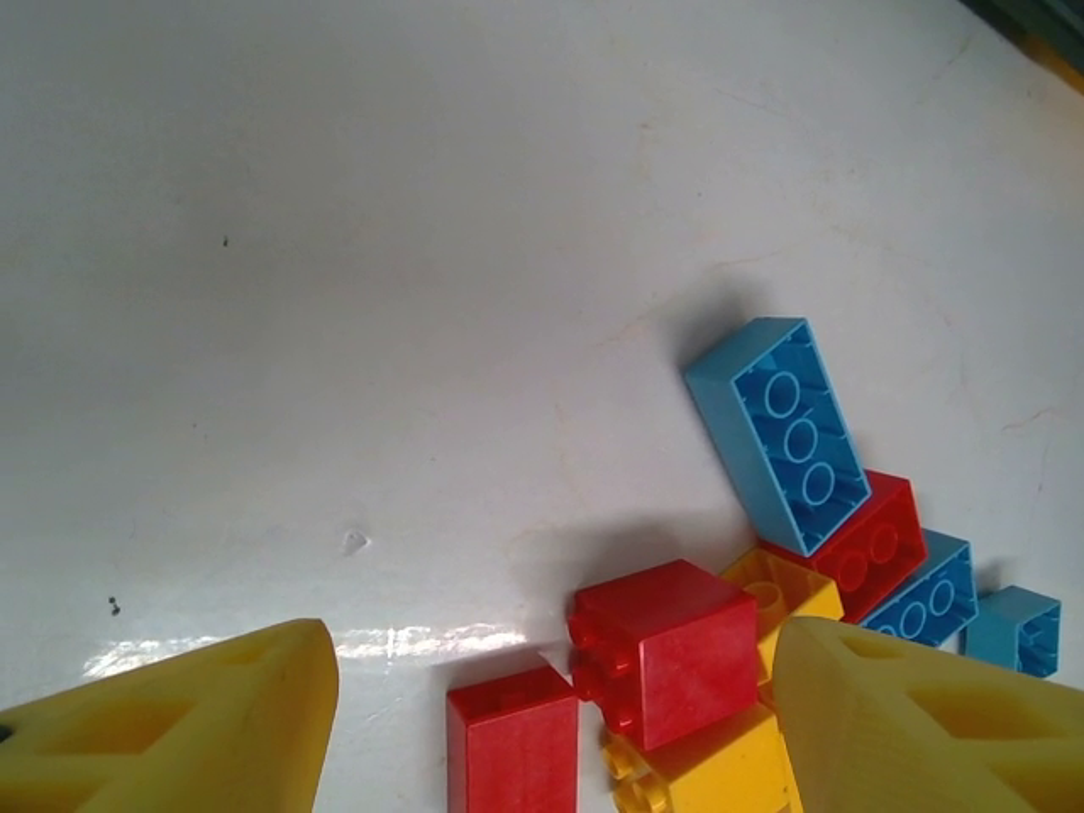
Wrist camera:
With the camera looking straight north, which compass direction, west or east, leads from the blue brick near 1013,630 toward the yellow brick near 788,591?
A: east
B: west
B
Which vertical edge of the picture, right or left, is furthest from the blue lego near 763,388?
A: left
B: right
A
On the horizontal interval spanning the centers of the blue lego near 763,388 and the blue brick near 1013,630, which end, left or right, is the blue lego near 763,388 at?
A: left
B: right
A
